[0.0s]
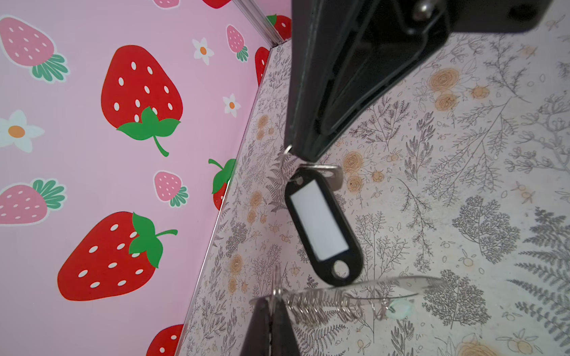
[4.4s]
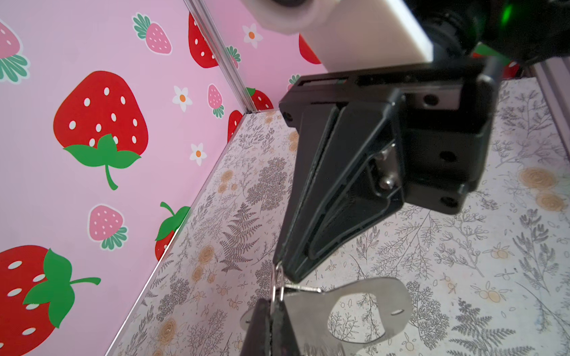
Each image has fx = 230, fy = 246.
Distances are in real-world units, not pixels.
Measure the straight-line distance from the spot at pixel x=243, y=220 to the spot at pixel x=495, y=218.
It comes to 44.2 centimetres.
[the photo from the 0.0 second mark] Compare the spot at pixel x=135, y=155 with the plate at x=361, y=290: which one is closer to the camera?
The plate at x=361, y=290 is in front.
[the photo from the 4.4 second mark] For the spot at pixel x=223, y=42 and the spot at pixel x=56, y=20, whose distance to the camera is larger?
Probably the spot at pixel x=223, y=42.
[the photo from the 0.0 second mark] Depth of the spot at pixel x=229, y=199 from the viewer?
Close to 61.4 centimetres.
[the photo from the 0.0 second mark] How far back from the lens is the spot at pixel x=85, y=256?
Approximately 42.3 centimetres.
